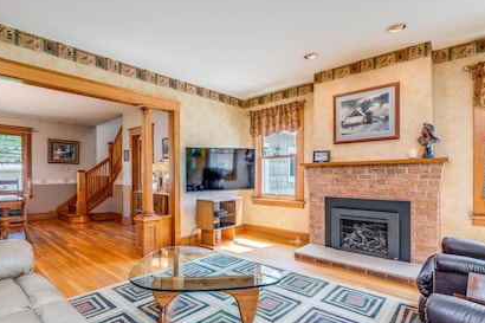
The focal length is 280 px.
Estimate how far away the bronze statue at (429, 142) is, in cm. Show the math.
Opposite edges: (434, 126), (422, 157)
Real size: about 37.5 cm
Size in pixels = sqrt((434 - 422)^2 + (157 - 126)^2) = 33 px
Distance from the camera = focal length * real size / size in pixels = 280 * 37.5 / 33 = 318.2 cm
